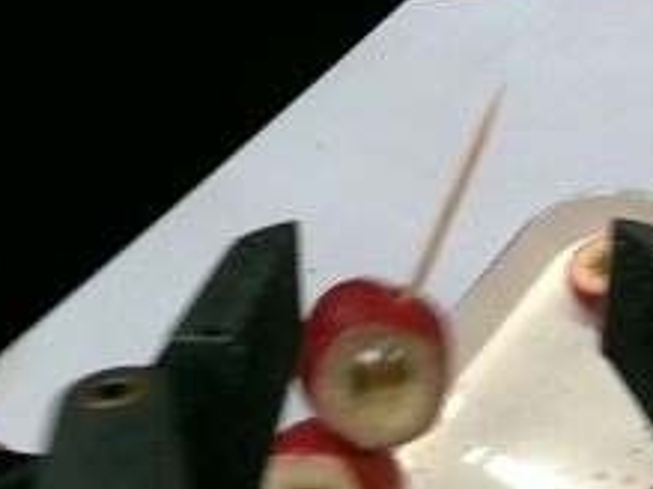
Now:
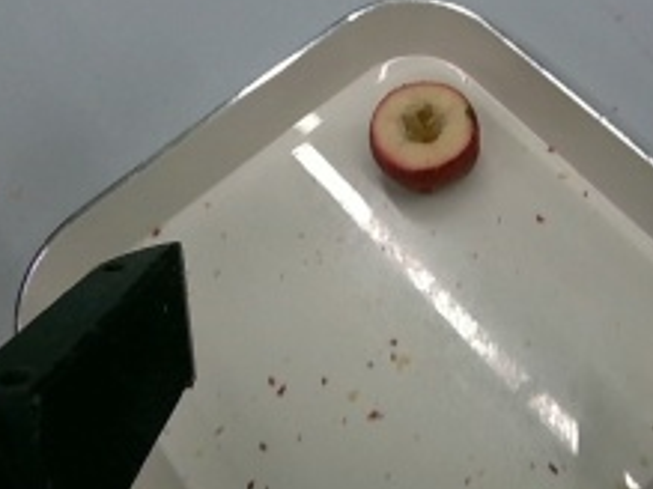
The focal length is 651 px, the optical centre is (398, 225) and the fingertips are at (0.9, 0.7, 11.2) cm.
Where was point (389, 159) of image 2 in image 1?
[585, 291]
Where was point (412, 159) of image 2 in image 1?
[601, 286]
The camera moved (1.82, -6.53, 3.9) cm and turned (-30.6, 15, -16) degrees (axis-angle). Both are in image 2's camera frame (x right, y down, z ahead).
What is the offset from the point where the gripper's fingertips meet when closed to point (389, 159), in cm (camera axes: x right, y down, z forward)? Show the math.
Same point in image 1: (585, 291)
Lens distortion: small
With the camera's turn undone = (585, 291) rotated by (30.6, -15, 16) degrees = (440, -40)
Disparity in y = -40 - 159 = -199 px
Pixels from centre = -40 - 225 = -265 px
Depth = (focal length * move down - pixels from centre * move ahead) / disparity = (651 * (-6.53) - (-265) * 3.9) / (-199) = (-4251.03 - (-1033.5)) / (-199) = -3217.53 / (-199) = 16.2 cm
Right of the camera = (x - centre x) * depth / focal length = (389 - 398) * 16.2 / 651 = -0.2 cm
Down from the camera = (y - centre y) * depth / focal length = (159 - 225) * 16.2 / 651 = -1.6 cm
Offset = (right, down, depth) - fingertips = (-0.2, -1.6, 16.2) - (0.9, 0.7, 11.2) = (-1.1, -2.3, 5.0) cm
Is that point where the fingertips would close? no
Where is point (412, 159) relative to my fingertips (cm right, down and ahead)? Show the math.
Same point in image 1: (601, 286)
Lens distortion: small
With the camera's turn undone = (601, 286) rotated by (30.6, -15, 16) degrees = (457, -40)
Disparity in y = -40 - 159 = -199 px
Pixels from centre = -40 - 225 = -265 px
Depth = (focal length * move down - pixels from centre * move ahead) / disparity = (651 * (-6.53) - (-265) * 3.9) / (-199) = (-4251.03 - (-1033.5)) / (-199) = -3217.53 / (-199) = 16.2 cm
Right of the camera = (x - centre x) * depth / focal length = (412 - 398) * 16.2 / 651 = 0.3 cm
Down from the camera = (y - centre y) * depth / focal length = (159 - 225) * 16.2 / 651 = -1.6 cm
Offset = (right, down, depth) - fingertips = (0.3, -1.6, 16.2) - (0.9, 0.7, 11.2) = (-0.6, -2.3, 5.0) cm
Is that point where the fingertips would close? no
